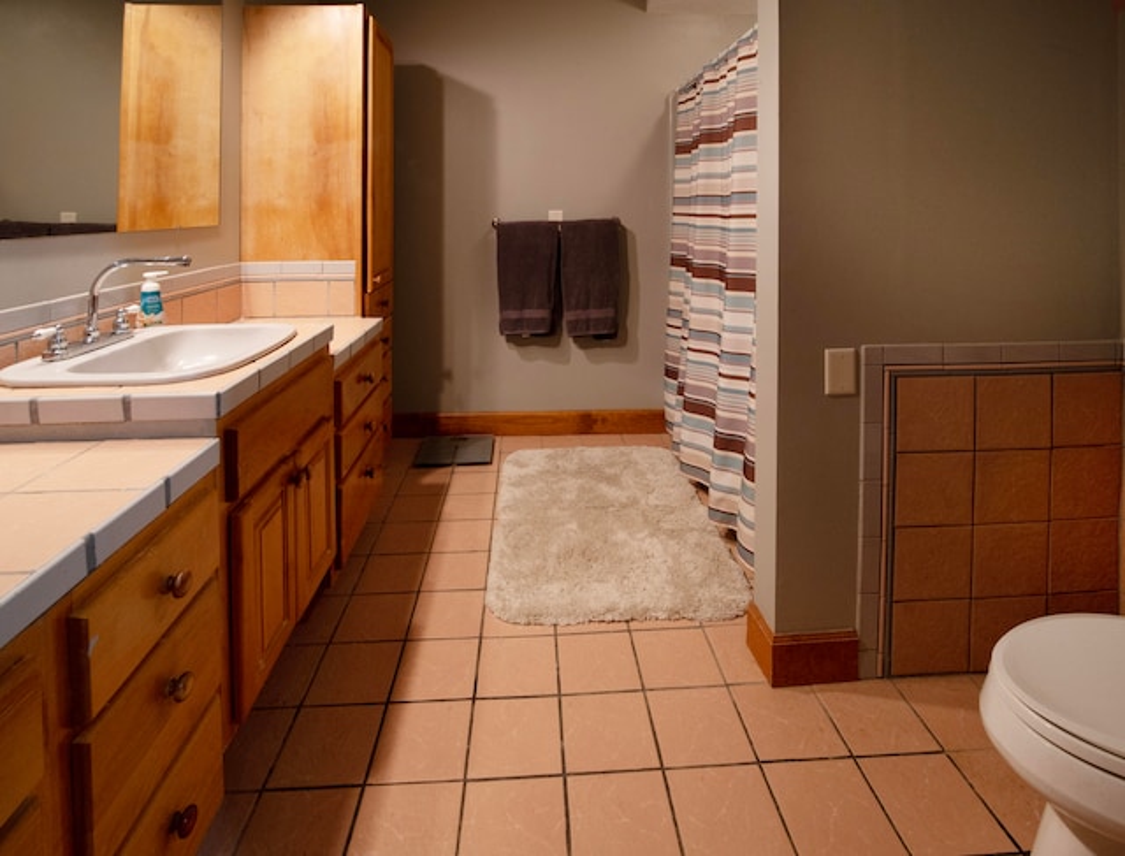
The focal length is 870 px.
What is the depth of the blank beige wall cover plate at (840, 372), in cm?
194.0
